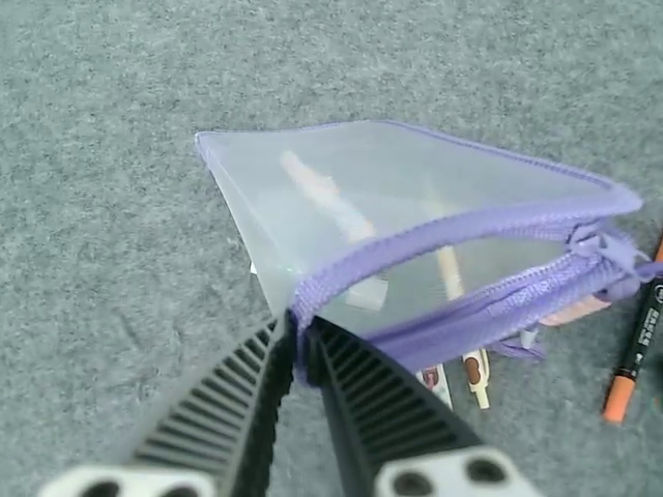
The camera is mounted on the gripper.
Operator: Which object lies further away from the lens, pixel column 291, row 333 or pixel column 598, row 159?
a. pixel column 598, row 159
b. pixel column 291, row 333
Robot: a
Operator: please estimate depth for pixel column 435, row 342
a. 0.068 m
b. 0.275 m
c. 0.034 m
d. 0.137 m
Robot: d
Operator: How long would a straight line from pixel column 598, row 159 to pixel column 435, row 342 be?
a. 0.148 m
b. 0.270 m
Robot: b
Operator: the camera and pixel column 117, row 264 more than 0.2 m apart?
a. No
b. Yes
Robot: b
Operator: in the picture how much farther away pixel column 385, row 82 is than pixel column 639, row 374
a. 0.029 m
b. 0.110 m
c. 0.056 m
Robot: c
Operator: How much is the distance from pixel column 291, row 333 to pixel column 117, row 264?
a. 0.114 m
b. 0.062 m
c. 0.394 m
d. 0.212 m
Robot: d
Operator: Along the viewing direction, how far away is pixel column 353, row 46?
a. 0.353 m
b. 0.498 m
Robot: a
